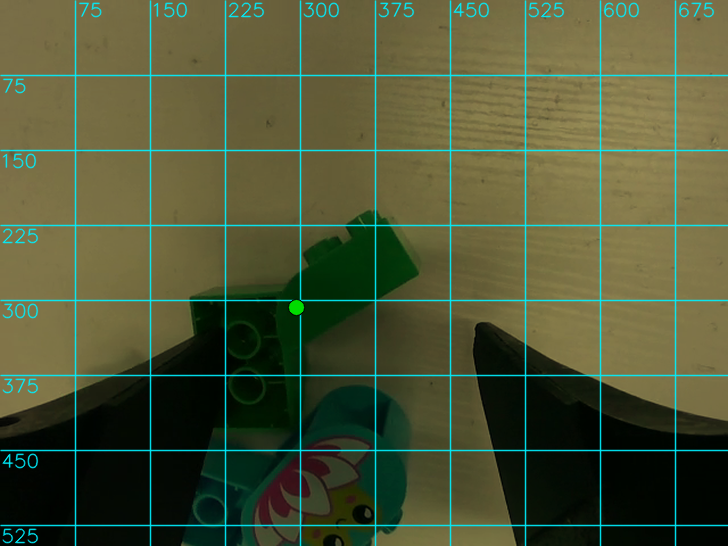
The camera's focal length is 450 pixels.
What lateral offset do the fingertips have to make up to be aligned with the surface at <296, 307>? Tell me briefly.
16 millimetres to the left or so.

